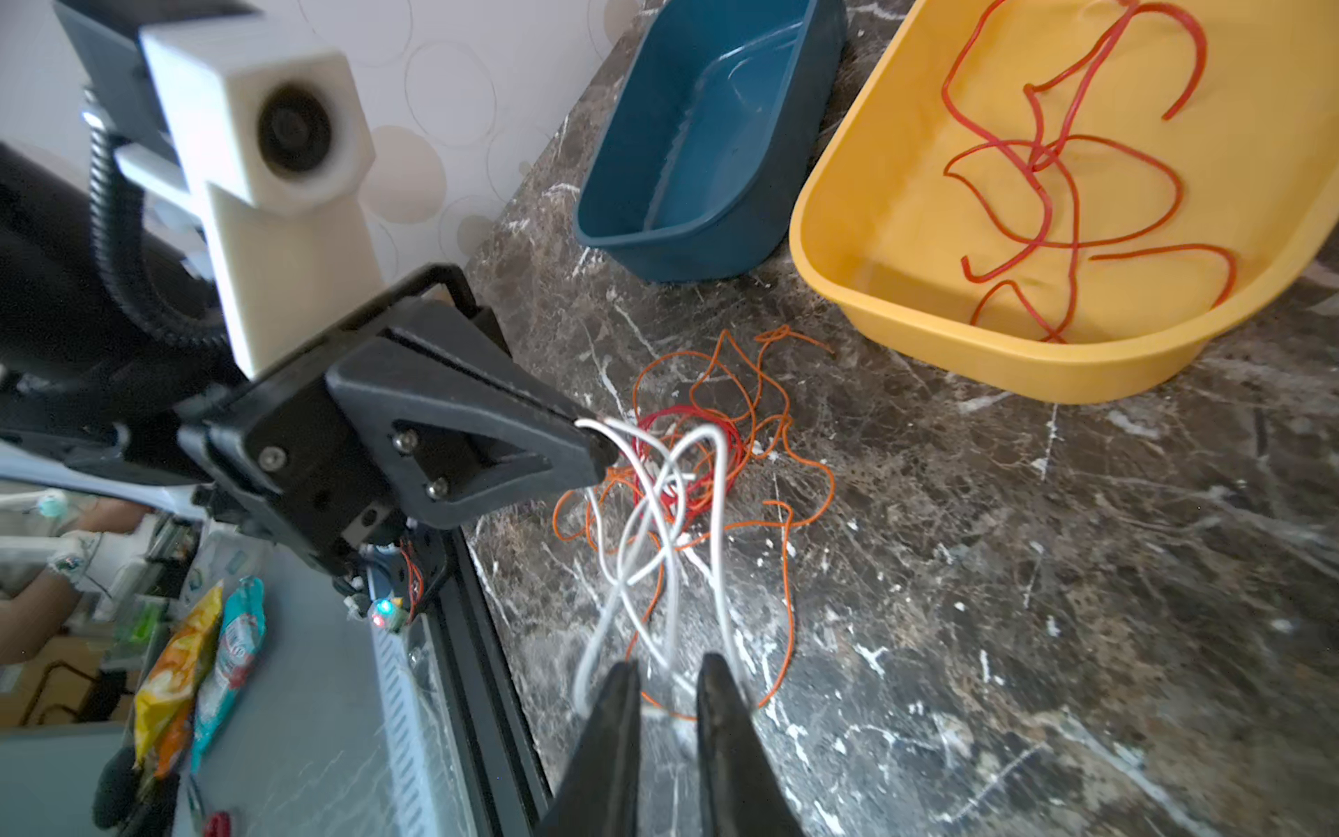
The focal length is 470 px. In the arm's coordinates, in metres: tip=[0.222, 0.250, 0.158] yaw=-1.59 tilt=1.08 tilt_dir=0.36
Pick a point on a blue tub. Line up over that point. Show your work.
Blue tub: pixel (694, 178)
Where the gripper would land: (857, 680)
Offset right in the image ≈ -0.062 m
Offset up in the image ≈ 0.342 m
Image right, in the arm's axes = (cos(yaw), sin(yaw)) = (cos(-1.59), sin(-1.59)) = (-0.019, -1.000)
Image up, in the arm's axes = (-sin(yaw), cos(yaw)) = (1.000, -0.019)
Move = offset right × image right + offset up × image up = -0.062 × (-0.019, -1.000) + 0.342 × (1.000, -0.019) = (0.343, 0.056) m
New position = tip + move = (0.222, 0.250) + (0.343, 0.056) = (0.565, 0.306) m
Length of the move = √(0.343² + 0.056²) = 0.348 m
Lined up before moving (within 0.02 m)? 0.348 ≥ 0.02, so no
